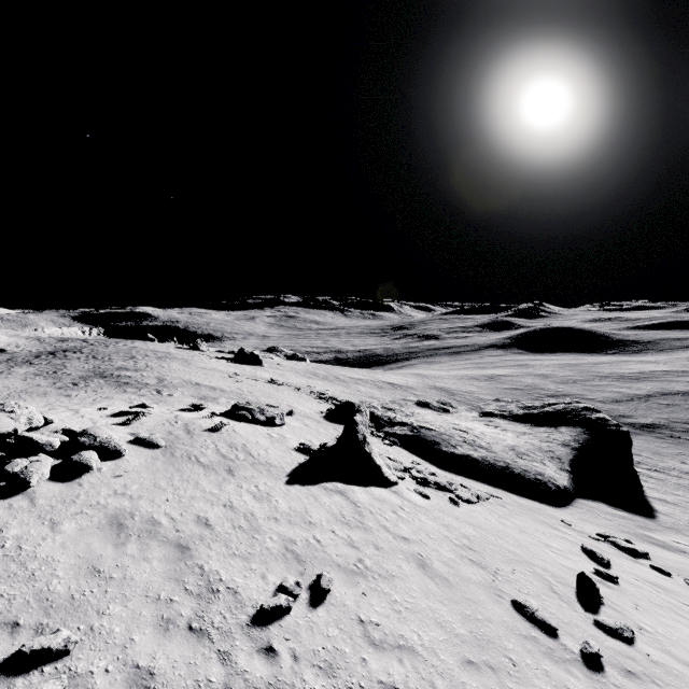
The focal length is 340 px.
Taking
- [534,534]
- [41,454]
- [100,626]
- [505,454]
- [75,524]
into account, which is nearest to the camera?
[100,626]

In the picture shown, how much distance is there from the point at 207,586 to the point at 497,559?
31.6ft

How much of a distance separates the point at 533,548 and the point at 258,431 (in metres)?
13.0

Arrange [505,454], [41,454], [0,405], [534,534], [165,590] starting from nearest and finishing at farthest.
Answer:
[165,590], [41,454], [0,405], [534,534], [505,454]

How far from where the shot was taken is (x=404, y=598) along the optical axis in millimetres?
8719

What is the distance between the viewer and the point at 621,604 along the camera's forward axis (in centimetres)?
1111

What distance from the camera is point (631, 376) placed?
236ft

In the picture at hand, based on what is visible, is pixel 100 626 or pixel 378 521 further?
pixel 378 521

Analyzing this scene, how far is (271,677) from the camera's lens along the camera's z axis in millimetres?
6027

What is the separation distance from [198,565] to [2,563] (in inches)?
140

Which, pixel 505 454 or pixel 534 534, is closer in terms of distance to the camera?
pixel 534 534

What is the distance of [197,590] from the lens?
23.9ft

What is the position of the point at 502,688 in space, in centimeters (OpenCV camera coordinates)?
(315, 688, 689)

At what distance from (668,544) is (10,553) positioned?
88.5ft

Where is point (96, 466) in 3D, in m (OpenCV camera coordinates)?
(-7.42, 3.65, 10.30)

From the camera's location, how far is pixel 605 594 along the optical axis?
11.5 metres

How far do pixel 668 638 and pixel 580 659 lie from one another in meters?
4.09

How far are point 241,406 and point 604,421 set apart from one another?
33.3 meters

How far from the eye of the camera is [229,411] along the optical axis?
1922cm

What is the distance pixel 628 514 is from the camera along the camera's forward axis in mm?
22125

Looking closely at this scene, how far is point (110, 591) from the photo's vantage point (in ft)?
22.1

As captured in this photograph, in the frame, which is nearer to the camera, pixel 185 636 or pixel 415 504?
pixel 185 636

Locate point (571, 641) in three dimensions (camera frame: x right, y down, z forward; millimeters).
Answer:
(5715, 7479, 8688)
